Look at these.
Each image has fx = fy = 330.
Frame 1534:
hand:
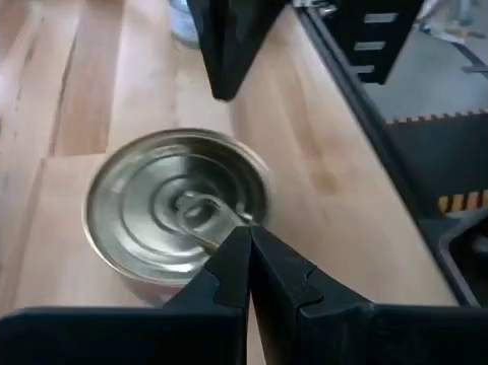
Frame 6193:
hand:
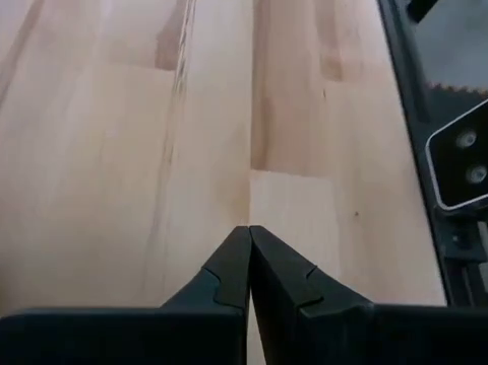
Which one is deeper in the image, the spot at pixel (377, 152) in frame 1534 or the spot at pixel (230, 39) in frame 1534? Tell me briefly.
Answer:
I think the spot at pixel (377, 152) in frame 1534.
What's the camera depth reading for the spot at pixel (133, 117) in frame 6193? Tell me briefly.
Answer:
About 16.2 cm.
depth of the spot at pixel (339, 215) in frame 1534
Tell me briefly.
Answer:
I'd say 19.8 cm.
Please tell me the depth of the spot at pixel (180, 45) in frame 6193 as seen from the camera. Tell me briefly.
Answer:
I'd estimate 18.9 cm.
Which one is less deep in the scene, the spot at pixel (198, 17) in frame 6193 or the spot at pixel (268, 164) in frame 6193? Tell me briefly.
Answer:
Looks like the spot at pixel (268, 164) in frame 6193.
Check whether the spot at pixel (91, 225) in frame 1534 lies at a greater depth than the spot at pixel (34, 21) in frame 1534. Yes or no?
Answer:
no
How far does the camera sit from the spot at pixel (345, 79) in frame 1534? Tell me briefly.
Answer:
I'd say 28.3 cm.
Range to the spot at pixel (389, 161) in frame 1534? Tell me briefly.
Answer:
I'd estimate 22.6 cm.
